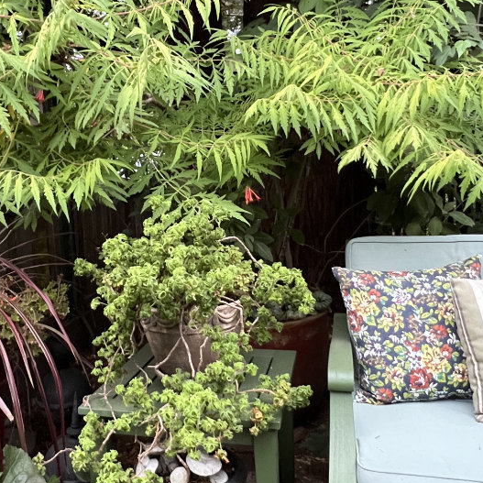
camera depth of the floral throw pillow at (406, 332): 1.76 m
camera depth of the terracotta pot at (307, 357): 2.41 m
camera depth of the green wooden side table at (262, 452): 1.63 m
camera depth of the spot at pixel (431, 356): 1.73 m
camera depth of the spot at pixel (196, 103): 1.98 m
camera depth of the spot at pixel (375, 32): 1.93 m
